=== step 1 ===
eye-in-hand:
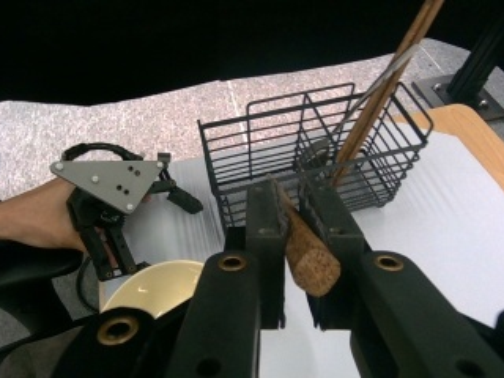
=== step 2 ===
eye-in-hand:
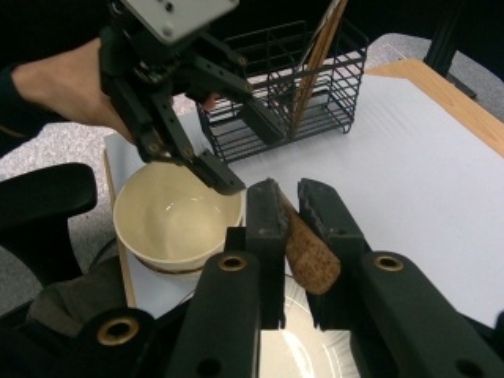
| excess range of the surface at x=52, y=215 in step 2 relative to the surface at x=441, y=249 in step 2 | 7.2 centimetres |
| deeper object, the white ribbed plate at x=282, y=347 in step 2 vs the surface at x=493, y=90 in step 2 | The surface at x=493, y=90 in step 2 |
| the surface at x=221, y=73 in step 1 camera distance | 117.7 centimetres |
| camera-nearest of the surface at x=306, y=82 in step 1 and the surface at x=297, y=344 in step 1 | The surface at x=297, y=344 in step 1 |
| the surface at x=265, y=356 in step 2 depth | 31.2 centimetres |
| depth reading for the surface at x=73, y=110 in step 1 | 143.0 centimetres |
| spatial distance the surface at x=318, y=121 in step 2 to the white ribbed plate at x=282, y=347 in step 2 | 32.9 centimetres |
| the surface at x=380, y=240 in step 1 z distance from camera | 40.1 centimetres |
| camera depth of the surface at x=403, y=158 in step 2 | 47.0 centimetres |
